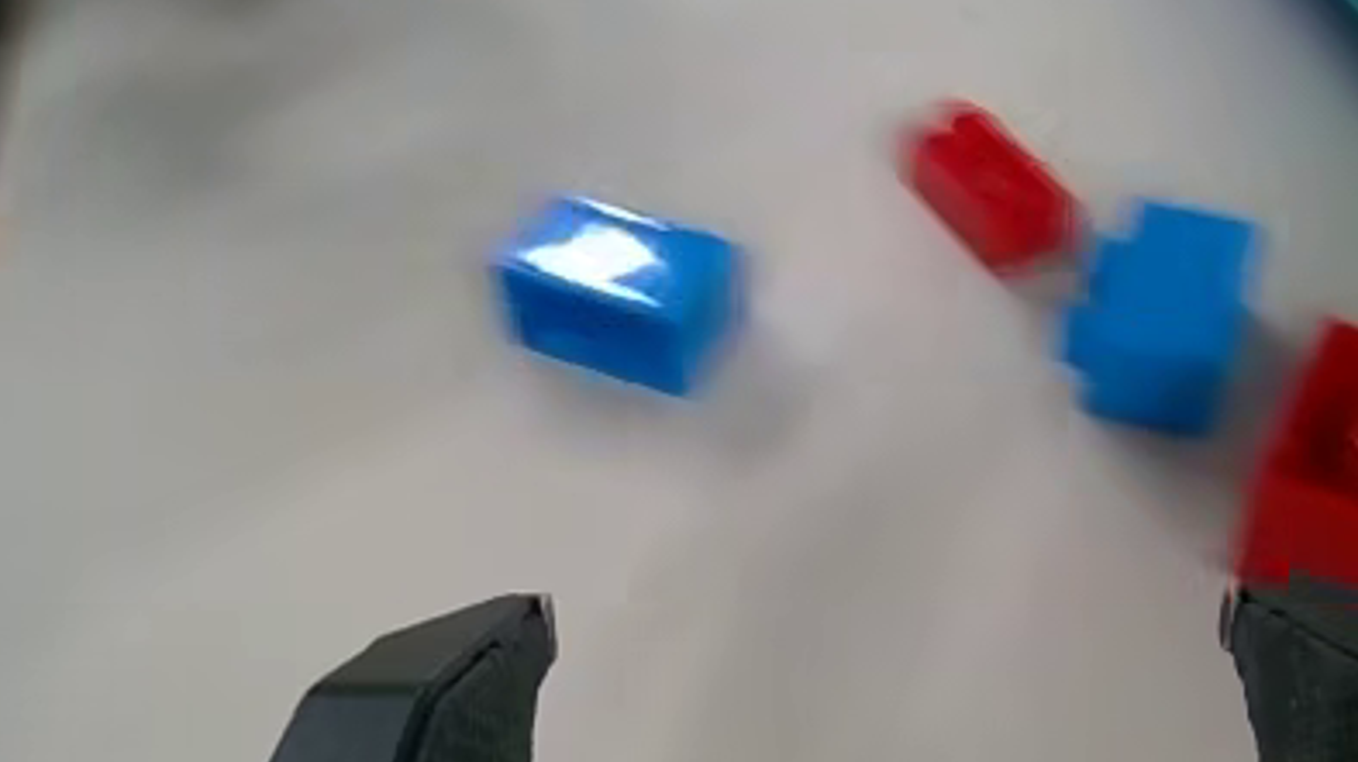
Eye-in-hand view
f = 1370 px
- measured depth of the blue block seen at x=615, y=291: 20 cm
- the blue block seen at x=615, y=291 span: 4 cm
